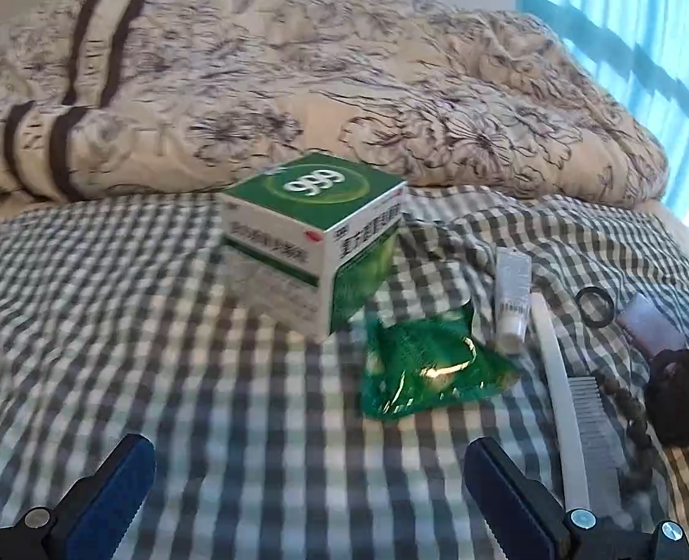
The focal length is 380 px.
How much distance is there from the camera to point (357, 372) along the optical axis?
0.20 metres

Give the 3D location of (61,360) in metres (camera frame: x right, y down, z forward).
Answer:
(-0.177, 0.045, 0.184)

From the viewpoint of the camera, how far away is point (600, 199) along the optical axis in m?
0.41

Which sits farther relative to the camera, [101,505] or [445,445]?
[445,445]

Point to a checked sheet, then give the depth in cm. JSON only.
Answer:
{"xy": [200, 401], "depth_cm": 17.5}

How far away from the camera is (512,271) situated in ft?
0.91

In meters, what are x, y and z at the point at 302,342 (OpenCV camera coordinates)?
(-0.025, 0.036, 0.216)

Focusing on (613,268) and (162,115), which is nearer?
(613,268)

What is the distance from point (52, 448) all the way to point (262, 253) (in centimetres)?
15.9

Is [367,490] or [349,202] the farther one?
[349,202]

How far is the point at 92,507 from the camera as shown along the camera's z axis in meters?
0.06

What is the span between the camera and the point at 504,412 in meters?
0.18

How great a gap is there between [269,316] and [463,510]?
0.517 feet

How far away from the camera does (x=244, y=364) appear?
0.20 meters

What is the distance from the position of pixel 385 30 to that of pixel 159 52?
36.7 centimetres

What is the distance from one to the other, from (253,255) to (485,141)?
30.1cm

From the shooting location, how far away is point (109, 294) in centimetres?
23.5

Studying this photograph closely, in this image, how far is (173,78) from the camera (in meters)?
0.47
